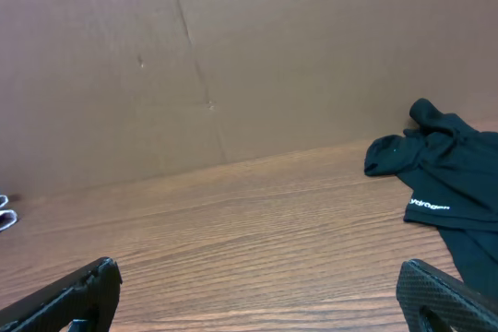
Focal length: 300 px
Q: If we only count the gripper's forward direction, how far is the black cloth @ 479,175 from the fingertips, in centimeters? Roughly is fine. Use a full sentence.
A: Only counting the approach direction, the black cloth @ 479,175 is forward of the fingertip plane by 27 cm.
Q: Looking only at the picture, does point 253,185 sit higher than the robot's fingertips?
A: Yes.
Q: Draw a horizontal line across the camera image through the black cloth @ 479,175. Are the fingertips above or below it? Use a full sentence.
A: In the camera image, the fingertips are below the black cloth @ 479,175.
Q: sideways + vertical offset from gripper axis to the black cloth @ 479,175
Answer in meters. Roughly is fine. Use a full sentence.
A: To line the gripper up with the black cloth @ 479,175 in its own frame, it should move 0.28 m to the right and 0.10 m down.
